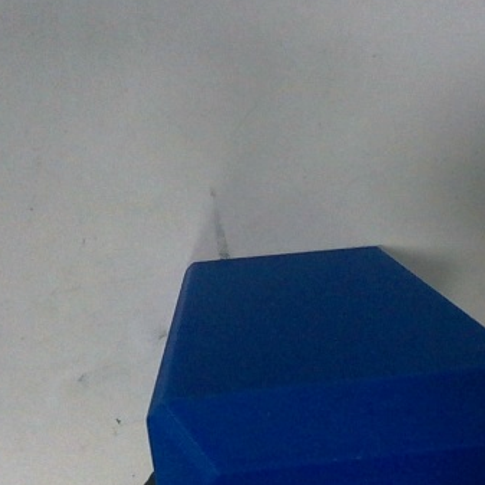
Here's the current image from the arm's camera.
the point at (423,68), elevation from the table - 0.0 cm
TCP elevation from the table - 4.1 cm
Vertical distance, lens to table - 12.9 cm
